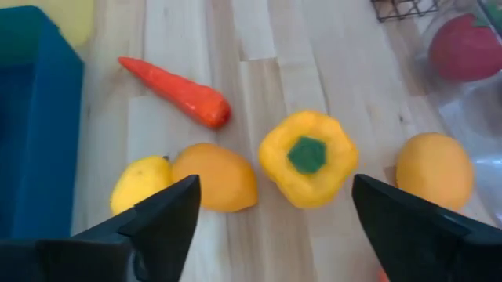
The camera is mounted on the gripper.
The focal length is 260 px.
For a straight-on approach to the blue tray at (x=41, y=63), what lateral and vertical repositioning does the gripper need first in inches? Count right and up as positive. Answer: (-7.9, 1.8)
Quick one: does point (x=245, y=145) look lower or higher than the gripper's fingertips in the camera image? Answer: higher
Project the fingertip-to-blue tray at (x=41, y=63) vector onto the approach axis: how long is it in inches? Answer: 5.5
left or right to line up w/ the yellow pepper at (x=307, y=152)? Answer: right
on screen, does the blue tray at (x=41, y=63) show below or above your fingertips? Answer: above
